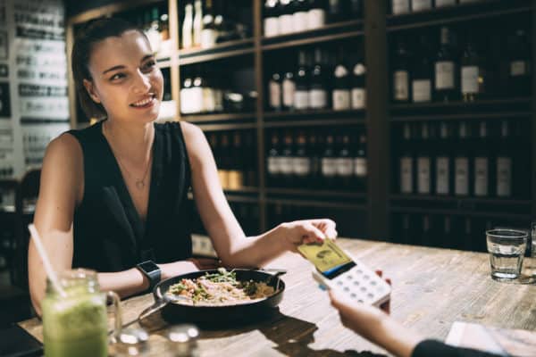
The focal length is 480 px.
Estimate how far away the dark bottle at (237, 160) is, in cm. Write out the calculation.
Opposite edges: (237, 131), (236, 190)
True span ≈ 37.9 cm
Span in the image = √((237 - 236)² + (190 - 131)²) = 59 px
Depth = focal length · true span / span in the image = 480 · 37.9 / 59 = 308.3 cm
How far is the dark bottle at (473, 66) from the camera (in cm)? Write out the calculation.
Opposite edges: (471, 39), (470, 101)
True span ≈ 28.7 cm
Span in the image = √((471 - 470)² + (101 - 39)²) = 62 px
Depth = focal length · true span / span in the image = 480 · 28.7 / 62 = 222.2 cm
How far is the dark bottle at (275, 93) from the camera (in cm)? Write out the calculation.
Opposite edges: (274, 72), (275, 110)
True span ≈ 22.8 cm
Span in the image = √((275 - 274)² + (110 - 72)²) = 38 px
Depth = focal length · true span / span in the image = 480 · 22.8 / 38 = 288.0 cm
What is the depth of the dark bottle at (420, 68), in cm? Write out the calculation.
Opposite edges: (422, 35), (421, 102)
True span ≈ 33.1 cm
Span in the image = √((422 - 421)² + (102 - 35)²) = 67 px
Depth = focal length · true span / span in the image = 480 · 33.1 / 67 = 237.1 cm
